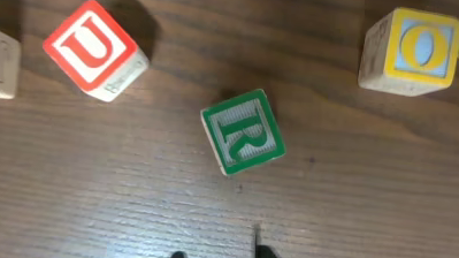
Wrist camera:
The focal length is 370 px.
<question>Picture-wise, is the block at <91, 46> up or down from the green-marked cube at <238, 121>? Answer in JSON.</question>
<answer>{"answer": "up"}</answer>
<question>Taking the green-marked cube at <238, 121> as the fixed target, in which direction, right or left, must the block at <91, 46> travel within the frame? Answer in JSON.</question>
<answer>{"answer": "right"}</answer>
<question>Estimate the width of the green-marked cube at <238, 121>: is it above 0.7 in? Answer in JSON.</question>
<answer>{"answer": true}</answer>
